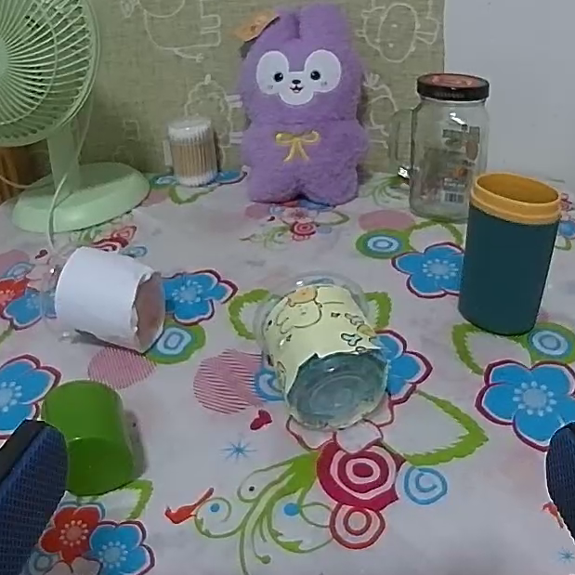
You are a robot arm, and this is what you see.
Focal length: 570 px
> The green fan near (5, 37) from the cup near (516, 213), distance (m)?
0.470 meters
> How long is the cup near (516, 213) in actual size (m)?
0.117 meters
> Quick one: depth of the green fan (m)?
0.455 meters
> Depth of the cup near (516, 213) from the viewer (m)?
0.361 meters
